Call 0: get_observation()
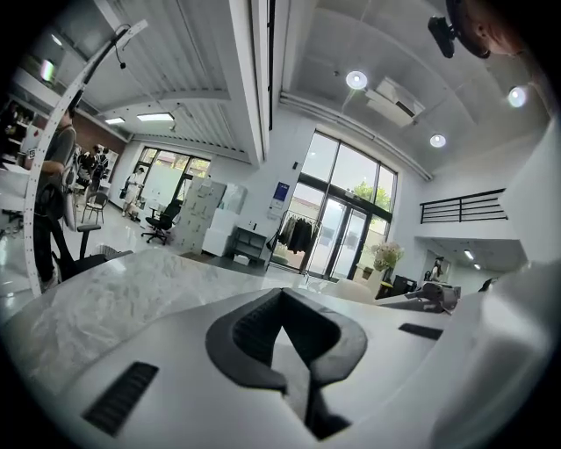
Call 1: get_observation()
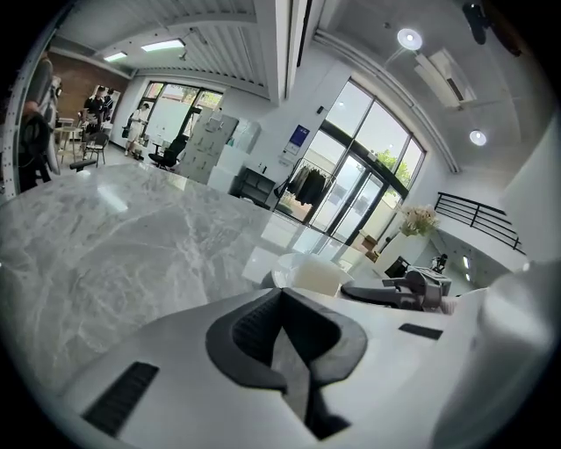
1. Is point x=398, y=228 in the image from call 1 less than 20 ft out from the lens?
yes
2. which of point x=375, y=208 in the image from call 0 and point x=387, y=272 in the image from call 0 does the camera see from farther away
point x=375, y=208 in the image from call 0
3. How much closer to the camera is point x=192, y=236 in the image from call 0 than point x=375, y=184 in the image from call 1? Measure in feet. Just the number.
1.8
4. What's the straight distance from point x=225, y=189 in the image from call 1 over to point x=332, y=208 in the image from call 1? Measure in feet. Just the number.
8.9
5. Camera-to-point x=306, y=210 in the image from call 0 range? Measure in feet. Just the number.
11.6
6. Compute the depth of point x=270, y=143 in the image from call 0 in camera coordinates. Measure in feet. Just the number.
10.9
